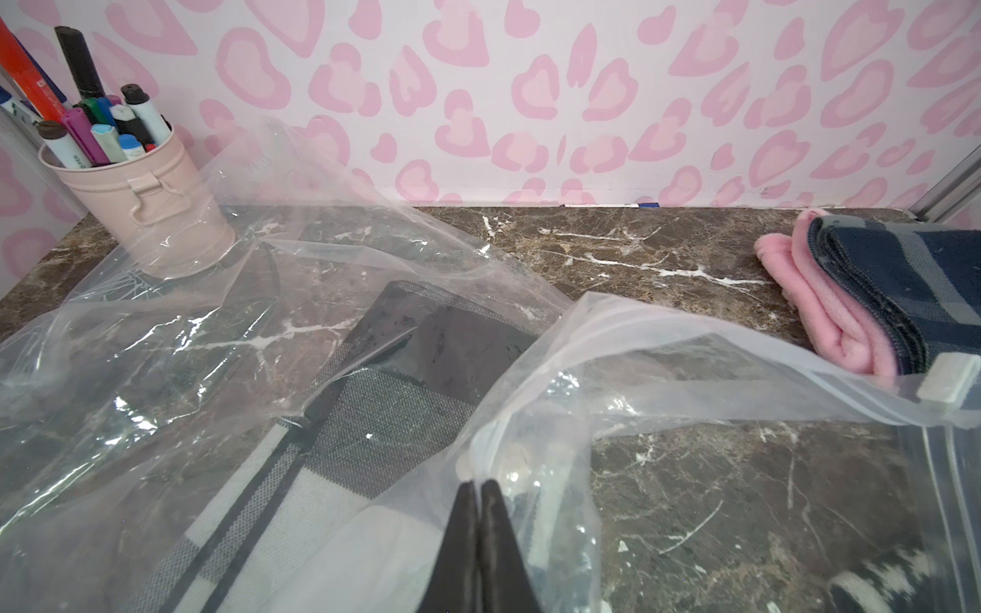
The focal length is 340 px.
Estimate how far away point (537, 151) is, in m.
0.443
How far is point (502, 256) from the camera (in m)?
0.399
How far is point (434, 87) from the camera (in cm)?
38.4
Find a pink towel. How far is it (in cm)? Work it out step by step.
Pixel: (846, 335)
Edges: (792, 235), (859, 373)
Span in pixels = √((859 − 792)² + (373 − 235)²) = 153 px
Physical span ≈ 15.1 cm
Depth = focal length × physical span ÷ span in pixels = 340 × 15.1 ÷ 153 = 33.6 cm
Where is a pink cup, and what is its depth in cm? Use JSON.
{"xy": [148, 196], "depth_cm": 29.5}
